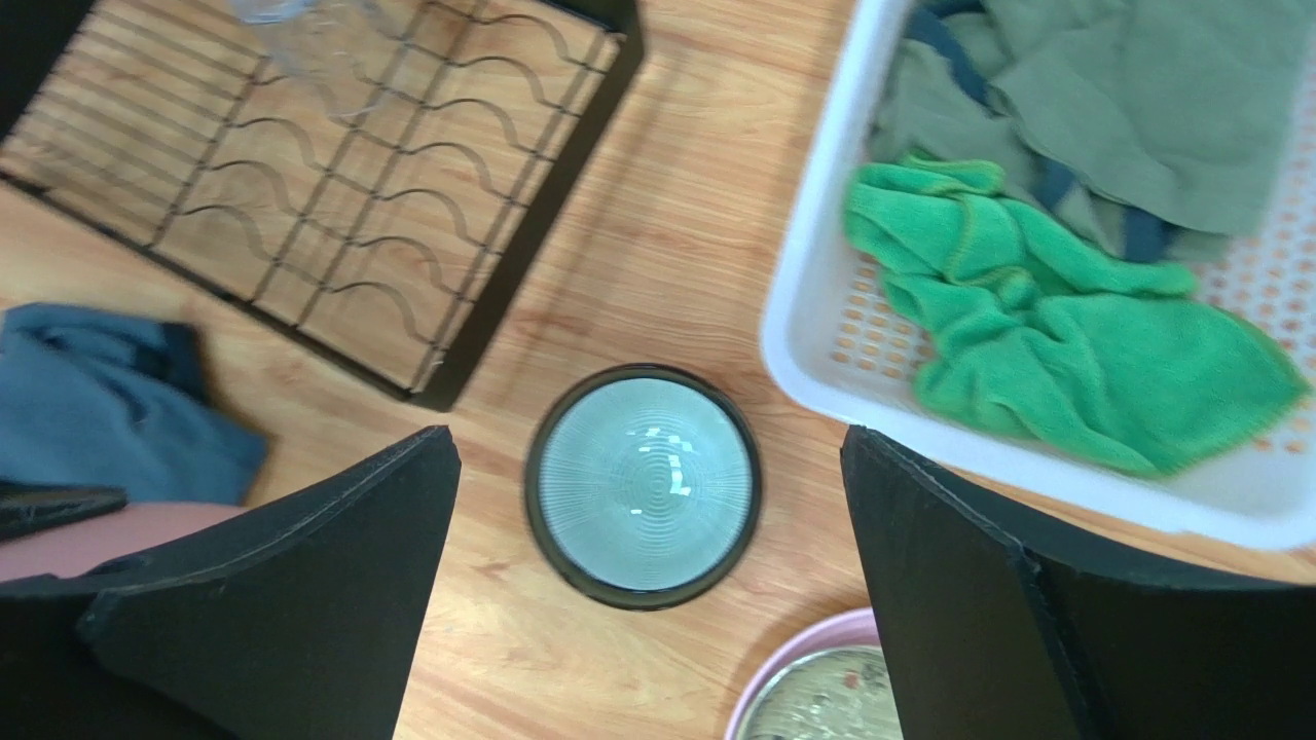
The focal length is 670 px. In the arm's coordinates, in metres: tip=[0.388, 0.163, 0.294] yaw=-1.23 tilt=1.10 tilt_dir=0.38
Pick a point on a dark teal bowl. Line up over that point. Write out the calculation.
Dark teal bowl: at (643, 483)
Spot straight below the gripper: (686, 487)
Gap right in the picture ≈ -0.026 m
Gap up in the picture ≈ 0.003 m
Picture right, in the arm's axes = (cos(yaw), sin(yaw)) = (cos(-1.23), sin(-1.23)) = (0.334, -0.942)
Picture up, in the arm's axes = (-sin(yaw), cos(yaw)) = (0.942, 0.334)
Move = gap right × picture right + gap up × picture up = -0.026 × (0.334, -0.942) + 0.003 × (0.942, 0.334) = (-0.006, 0.025) m
Goal = tip + move = (0.388, 0.163) + (-0.006, 0.025) = (0.382, 0.188) m
Distance to move = √((-0.006)² + 0.025²) = 0.026 m
Lined up before the move (within 0.02 m)? 0.026 ≥ 0.02, so no
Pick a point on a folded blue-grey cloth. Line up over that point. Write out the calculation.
Folded blue-grey cloth: at (109, 402)
Spot straight below the gripper: (686, 487)
Gap right in the picture ≈ -0.371 m
Gap up in the picture ≈ 0.056 m
Picture right, in the arm's axes = (cos(yaw), sin(yaw)) = (cos(-1.23), sin(-1.23)) = (0.334, -0.942)
Picture up, in the arm's axes = (-sin(yaw), cos(yaw)) = (0.942, 0.334)
Move = gap right × picture right + gap up × picture up = -0.371 × (0.334, -0.942) + 0.056 × (0.942, 0.334) = (-0.071, 0.368) m
Goal = tip + move = (0.388, 0.163) + (-0.071, 0.368) = (0.317, 0.531) m
Distance to move = √((-0.071)² + 0.368²) = 0.375 m
Lined up before the move (within 0.02 m)? 0.375 ≥ 0.02, so no
